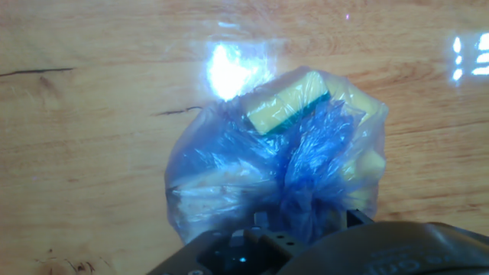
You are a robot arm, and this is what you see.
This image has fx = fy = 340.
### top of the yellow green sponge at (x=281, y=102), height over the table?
0.109 m.

